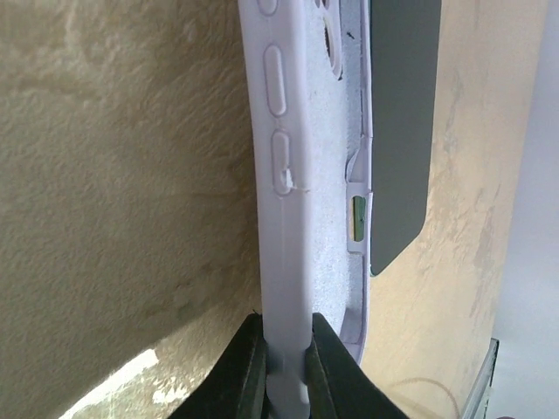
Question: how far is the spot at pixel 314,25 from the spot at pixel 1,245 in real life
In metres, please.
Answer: 0.089

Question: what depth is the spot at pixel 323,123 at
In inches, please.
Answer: 4.2

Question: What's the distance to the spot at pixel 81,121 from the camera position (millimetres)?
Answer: 67

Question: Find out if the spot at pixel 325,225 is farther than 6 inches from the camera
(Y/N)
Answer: N

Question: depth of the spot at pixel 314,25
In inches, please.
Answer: 3.7

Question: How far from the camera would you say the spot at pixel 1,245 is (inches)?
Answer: 2.4

